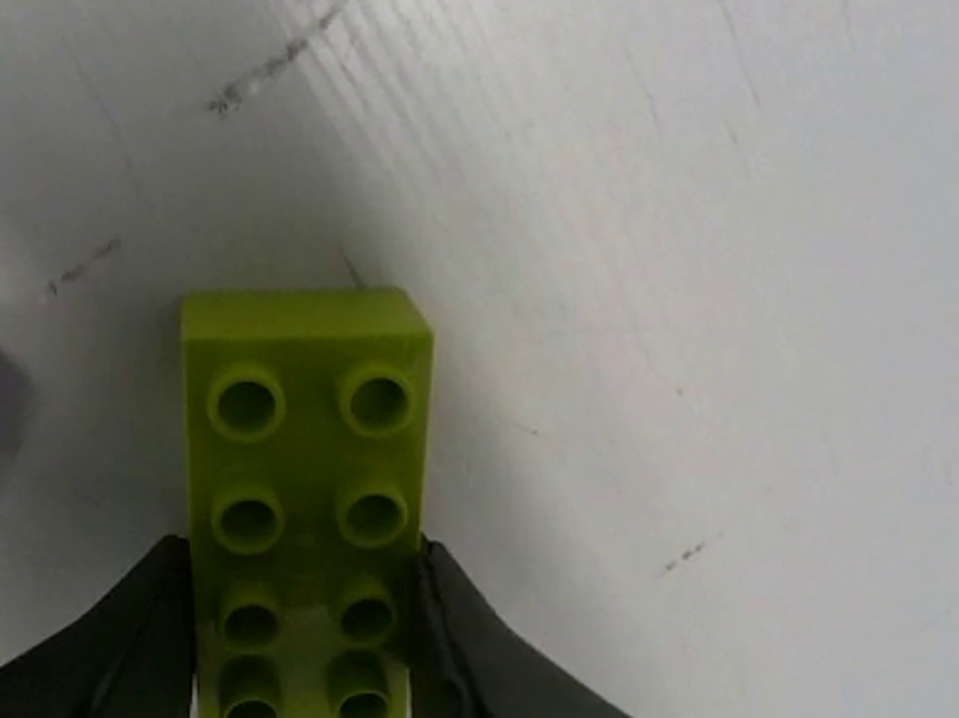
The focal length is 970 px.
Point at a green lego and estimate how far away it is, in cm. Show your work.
Location: (306, 386)
Edges: (191, 518), (420, 513)
Size in the image = sqrt((420 - 191)**2 + (518 - 513)**2) = 229 px
Actual size ~ 3.0 cm
Distance from the camera = focal length * actual size / size in the image = 970 * 3.0 / 229 = 12.7 cm
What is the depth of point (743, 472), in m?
0.161
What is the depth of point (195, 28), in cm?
11.9
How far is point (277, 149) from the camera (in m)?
0.127
